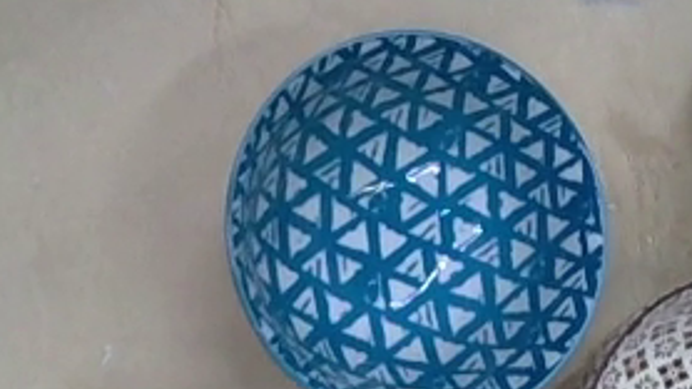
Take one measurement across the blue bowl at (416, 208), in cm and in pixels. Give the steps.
Actual span ≈ 11.5 cm
Opposite edges: (227, 230), (603, 230)
Span in the image = 603 - 227 = 376 px
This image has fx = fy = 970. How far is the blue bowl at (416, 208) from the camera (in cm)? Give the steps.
Distance from the camera = focal length × actual span / span in the image = 970 × 11.5 / 376 = 29.7 cm
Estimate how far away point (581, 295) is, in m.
0.294
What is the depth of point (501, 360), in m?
0.301
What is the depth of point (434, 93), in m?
0.305
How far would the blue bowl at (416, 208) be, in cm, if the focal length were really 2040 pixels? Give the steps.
Distance from the camera = focal length × actual span / span in the image = 2040 × 11.5 / 376 = 62.4 cm
